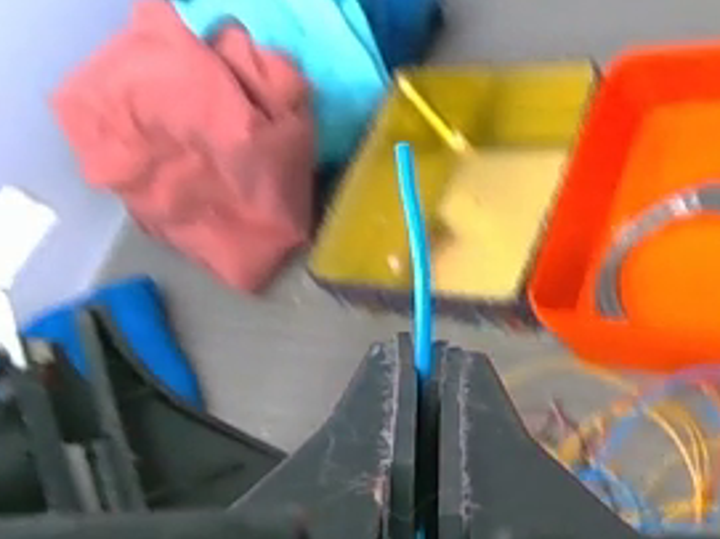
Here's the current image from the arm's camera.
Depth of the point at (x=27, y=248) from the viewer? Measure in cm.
44.1 cm or so.
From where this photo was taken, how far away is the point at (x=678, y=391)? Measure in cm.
Roughly 54.4 cm.
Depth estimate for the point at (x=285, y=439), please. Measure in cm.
69.5 cm from the camera.
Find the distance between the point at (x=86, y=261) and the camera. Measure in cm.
Somewhere near 98.6 cm.
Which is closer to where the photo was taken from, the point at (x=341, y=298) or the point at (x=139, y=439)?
The point at (x=139, y=439) is the nearer one.
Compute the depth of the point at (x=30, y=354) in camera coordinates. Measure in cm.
41.8 cm or so.
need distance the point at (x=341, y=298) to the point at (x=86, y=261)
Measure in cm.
Close to 38.0 cm.
